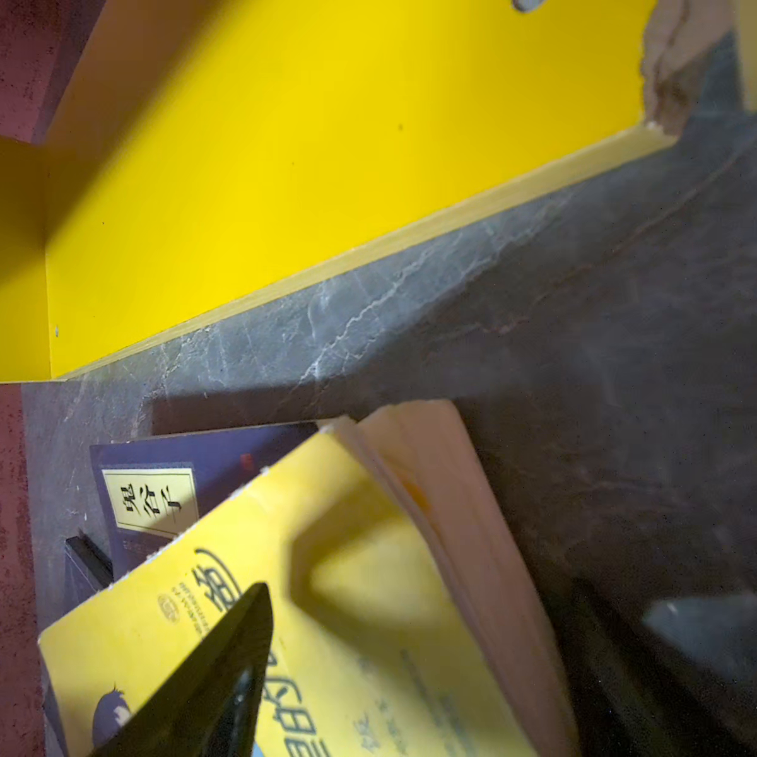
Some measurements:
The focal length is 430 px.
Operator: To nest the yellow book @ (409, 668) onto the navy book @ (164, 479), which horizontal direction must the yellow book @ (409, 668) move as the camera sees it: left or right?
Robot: left
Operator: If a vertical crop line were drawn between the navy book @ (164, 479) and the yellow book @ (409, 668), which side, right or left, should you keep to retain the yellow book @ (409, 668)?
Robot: right
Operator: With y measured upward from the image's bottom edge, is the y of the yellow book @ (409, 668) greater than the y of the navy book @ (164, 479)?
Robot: no
